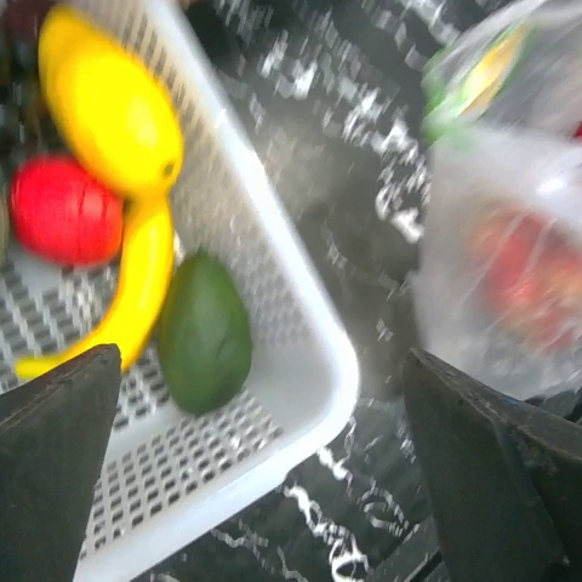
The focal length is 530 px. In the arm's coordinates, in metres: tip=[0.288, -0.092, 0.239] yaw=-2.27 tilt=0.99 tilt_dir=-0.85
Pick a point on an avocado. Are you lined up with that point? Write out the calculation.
Avocado: at (205, 329)
Where the gripper would land, going straight down: (200, 353)
Error right in the image ≈ 0.003 m
Error up in the image ≈ 0.014 m
Image right, in the arm's axes = (cos(yaw), sin(yaw)) = (cos(-2.27), sin(-2.27)) = (-0.644, -0.765)
Image up, in the arm's axes = (-sin(yaw), cos(yaw)) = (0.765, -0.644)
Move = error right · image right + error up · image up = 0.003 · (-0.644, -0.765) + 0.014 · (0.765, -0.644) = (0.009, -0.011) m
Target = tip + move = (0.288, -0.092) + (0.009, -0.011) = (0.297, -0.103) m
Length of the move = √(0.009² + (-0.011)²) = 0.014 m
Lined up (within 0.02 m)? 0.014 < 0.02, so yes
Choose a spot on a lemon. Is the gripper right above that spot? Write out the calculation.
Lemon: at (114, 110)
Where the gripper would land, going straight down: (200, 353)
Error right in the image ≈ -0.050 m
Error up in the image ≈ 0.124 m
Image right, in the arm's axes = (cos(yaw), sin(yaw)) = (cos(-2.27), sin(-2.27)) = (-0.644, -0.765)
Image up, in the arm's axes = (-sin(yaw), cos(yaw)) = (0.765, -0.644)
Move = error right · image right + error up · image up = -0.050 · (-0.644, -0.765) + 0.124 · (0.765, -0.644) = (0.127, -0.042) m
Target = tip + move = (0.288, -0.092) + (0.127, -0.042) = (0.415, -0.134) m
Length of the move = √(0.127² + (-0.042)²) = 0.134 m
Lined up (within 0.02 m)? 0.134 ≥ 0.02, so no
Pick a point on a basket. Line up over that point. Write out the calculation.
Basket: at (296, 303)
Where the gripper would land, going straight down: (200, 353)
Error right in the image ≈ 0.046 m
Error up in the image ≈ 0.027 m
Image right, in the arm's axes = (cos(yaw), sin(yaw)) = (cos(-2.27), sin(-2.27)) = (-0.644, -0.765)
Image up, in the arm's axes = (-sin(yaw), cos(yaw)) = (0.765, -0.644)
Move = error right · image right + error up · image up = 0.046 · (-0.644, -0.765) + 0.027 · (0.765, -0.644) = (-0.009, -0.053) m
Target = tip + move = (0.288, -0.092) + (-0.009, -0.053) = (0.279, -0.145) m
Length of the move = √((-0.009)² + (-0.053)²) = 0.054 m
Already lined up (within 0.02 m)? 0.054 ≥ 0.02, so no
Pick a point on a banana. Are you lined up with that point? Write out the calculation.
Banana: at (126, 285)
Where the gripper would land, going straight down: (200, 353)
Error right in the image ≈ -0.043 m
Error up in the image ≈ 0.041 m
Image right, in the arm's axes = (cos(yaw), sin(yaw)) = (cos(-2.27), sin(-2.27)) = (-0.644, -0.765)
Image up, in the arm's axes = (-sin(yaw), cos(yaw)) = (0.765, -0.644)
Move = error right · image right + error up · image up = -0.043 · (-0.644, -0.765) + 0.041 · (0.765, -0.644) = (0.059, 0.006) m
Target = tip + move = (0.288, -0.092) + (0.059, 0.006) = (0.347, -0.086) m
Length of the move = √(0.059² + 0.006²) = 0.059 m
Lined up (within 0.02 m)? 0.059 ≥ 0.02, so no
